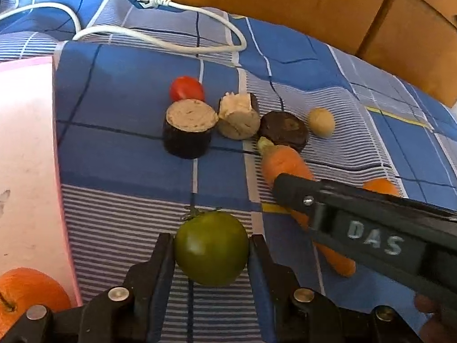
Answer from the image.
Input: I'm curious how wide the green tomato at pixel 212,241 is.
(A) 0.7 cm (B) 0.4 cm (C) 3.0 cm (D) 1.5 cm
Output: C
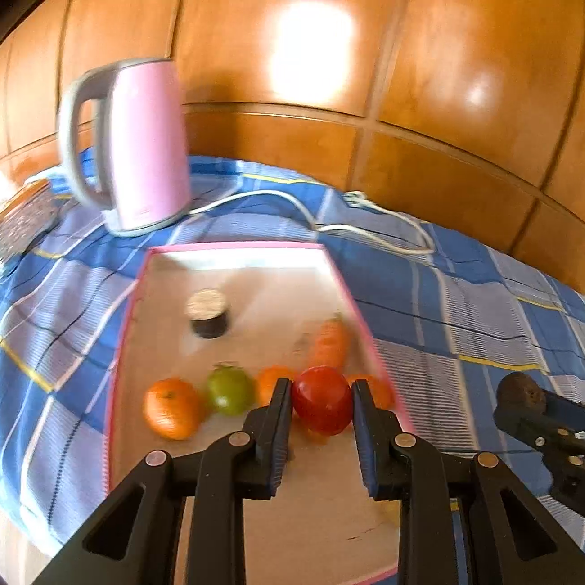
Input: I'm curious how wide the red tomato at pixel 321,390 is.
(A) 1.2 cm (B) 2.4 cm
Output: B
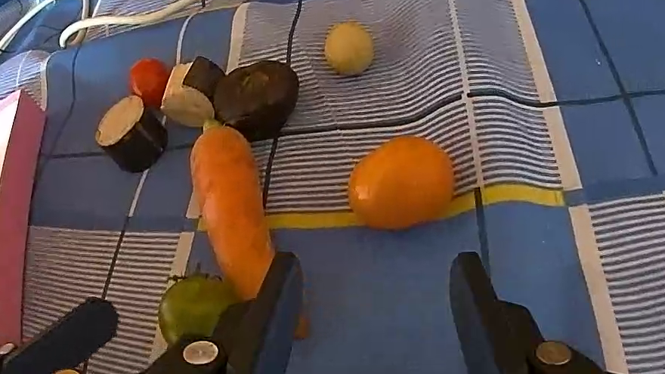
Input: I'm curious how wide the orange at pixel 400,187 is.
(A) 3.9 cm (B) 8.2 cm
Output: A
